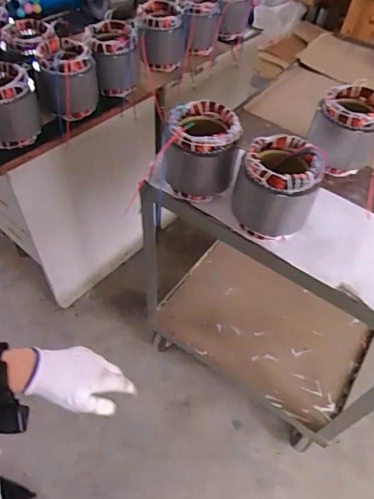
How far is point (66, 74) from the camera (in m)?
0.996
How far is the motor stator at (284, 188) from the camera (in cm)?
76.5
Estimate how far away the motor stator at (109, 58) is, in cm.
114.2
